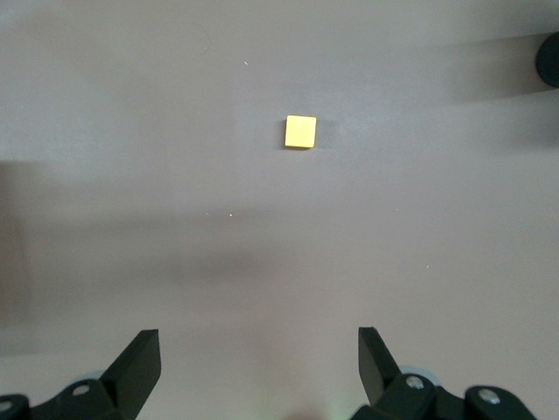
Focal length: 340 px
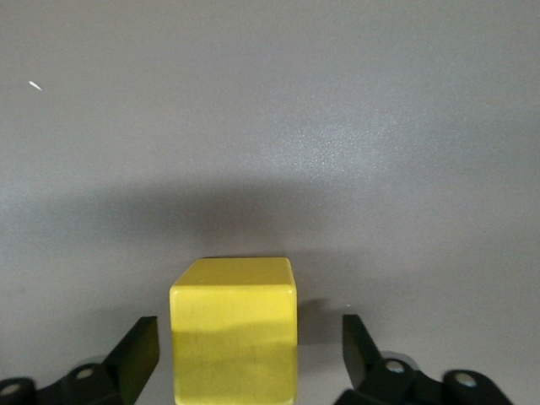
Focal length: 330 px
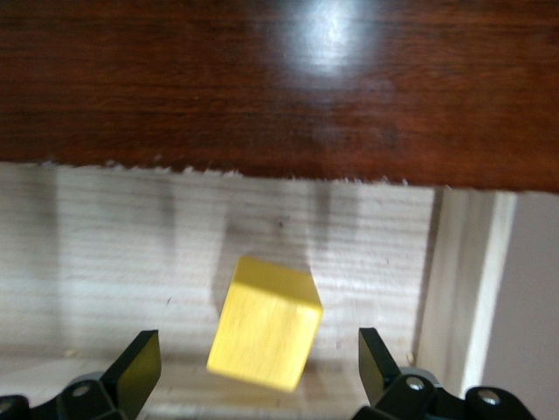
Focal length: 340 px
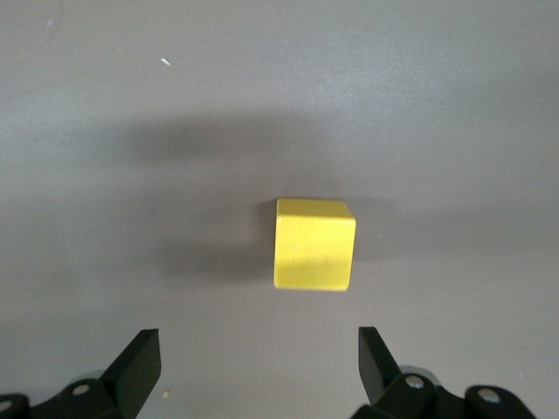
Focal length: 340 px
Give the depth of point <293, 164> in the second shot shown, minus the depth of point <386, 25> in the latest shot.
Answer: -2.0 in
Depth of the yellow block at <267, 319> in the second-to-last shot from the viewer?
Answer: 6.8 in
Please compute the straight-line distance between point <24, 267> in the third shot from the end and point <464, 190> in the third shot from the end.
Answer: 9.3 in
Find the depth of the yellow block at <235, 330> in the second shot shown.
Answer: 5.1 in
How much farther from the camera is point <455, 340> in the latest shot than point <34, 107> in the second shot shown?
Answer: 4.5 in
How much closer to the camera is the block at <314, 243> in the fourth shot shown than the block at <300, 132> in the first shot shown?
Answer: 14.3 in
